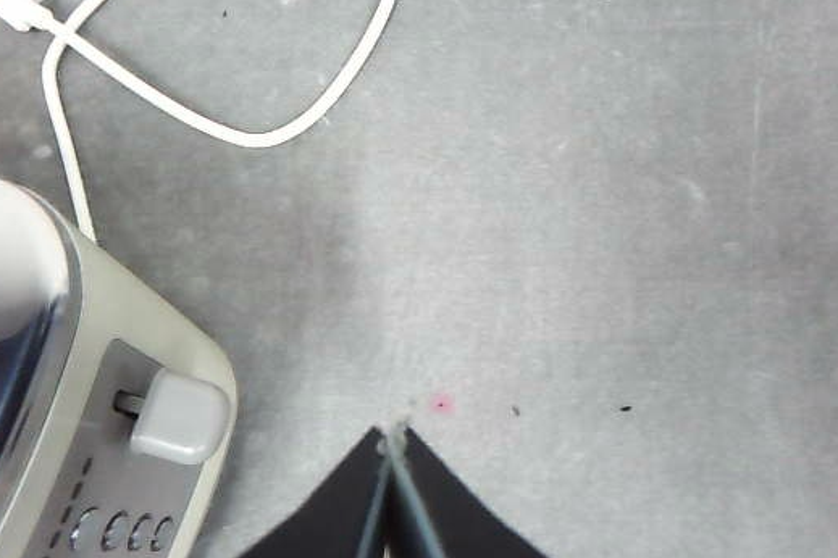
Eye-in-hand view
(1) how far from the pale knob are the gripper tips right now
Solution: 11 cm
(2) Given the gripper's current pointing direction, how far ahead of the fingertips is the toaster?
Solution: 5 cm
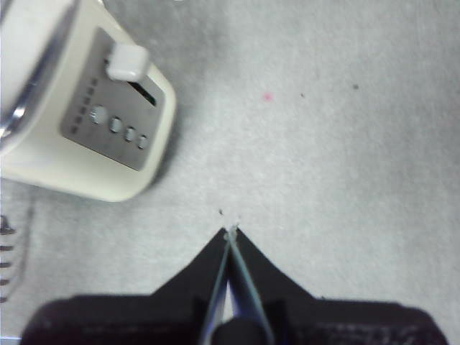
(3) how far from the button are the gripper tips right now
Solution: 16 cm
